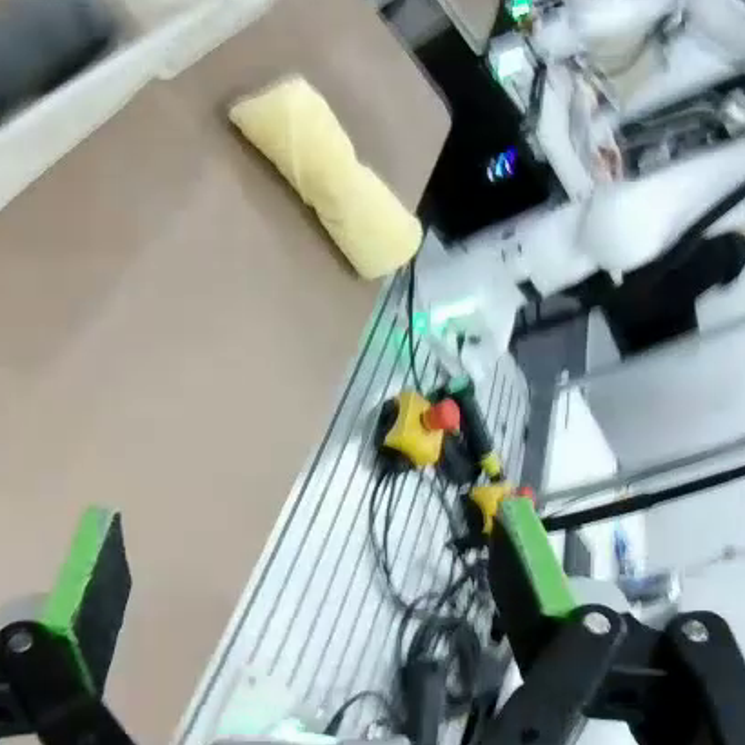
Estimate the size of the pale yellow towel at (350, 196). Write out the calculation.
Real size ≈ 21.7 cm
Edge pixels: (263, 93), (406, 263)
Size in pixels = √((406 − 263)² + (263 − 93)²) = 222 px
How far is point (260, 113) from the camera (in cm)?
58.9
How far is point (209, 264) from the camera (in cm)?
54.0
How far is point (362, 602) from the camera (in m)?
0.746
